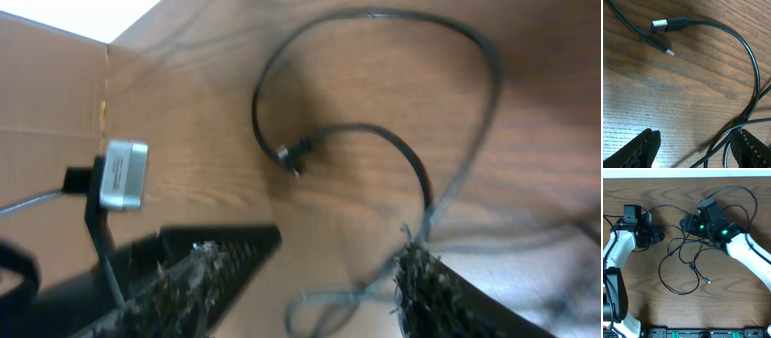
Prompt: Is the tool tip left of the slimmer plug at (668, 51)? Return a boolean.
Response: False

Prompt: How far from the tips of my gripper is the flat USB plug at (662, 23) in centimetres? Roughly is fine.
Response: ~9 centimetres

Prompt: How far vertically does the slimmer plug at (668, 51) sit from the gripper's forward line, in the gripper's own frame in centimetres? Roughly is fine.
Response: Up: 4 centimetres

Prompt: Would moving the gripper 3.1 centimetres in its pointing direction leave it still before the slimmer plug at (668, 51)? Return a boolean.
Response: True

